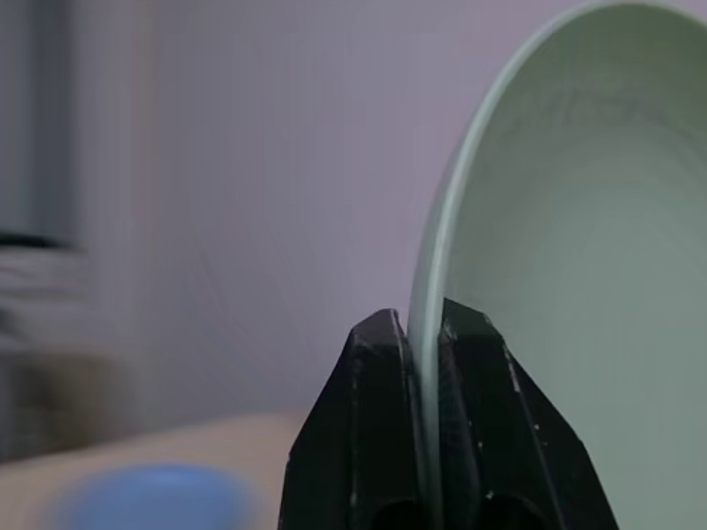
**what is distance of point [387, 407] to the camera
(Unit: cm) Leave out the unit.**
6.5

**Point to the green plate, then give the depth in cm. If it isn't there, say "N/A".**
[642, 304], 14.4cm

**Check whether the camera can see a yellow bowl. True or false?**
false

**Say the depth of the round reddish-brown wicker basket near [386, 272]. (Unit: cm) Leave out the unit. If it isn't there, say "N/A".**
N/A

